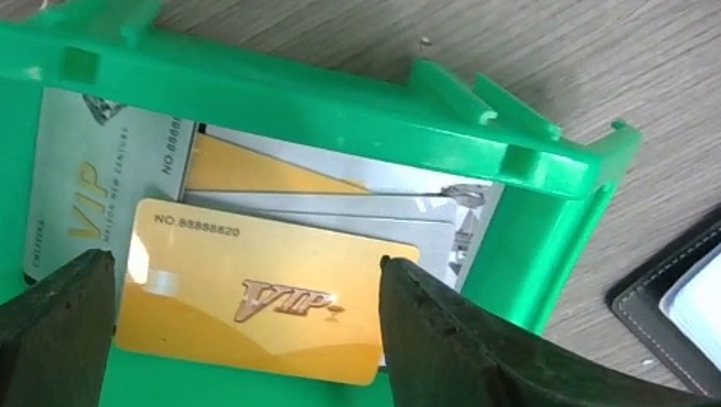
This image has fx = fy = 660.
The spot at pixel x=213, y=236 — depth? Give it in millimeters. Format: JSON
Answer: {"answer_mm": 190}
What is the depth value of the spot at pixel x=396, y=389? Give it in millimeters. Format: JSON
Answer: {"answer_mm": 132}
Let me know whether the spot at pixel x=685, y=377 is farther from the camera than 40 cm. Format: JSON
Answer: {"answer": false}
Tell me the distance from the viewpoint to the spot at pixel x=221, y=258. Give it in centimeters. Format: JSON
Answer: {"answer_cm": 19.3}
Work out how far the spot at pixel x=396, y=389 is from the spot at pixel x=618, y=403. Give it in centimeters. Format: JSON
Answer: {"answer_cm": 7.1}
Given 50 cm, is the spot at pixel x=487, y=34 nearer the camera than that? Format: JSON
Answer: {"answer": true}
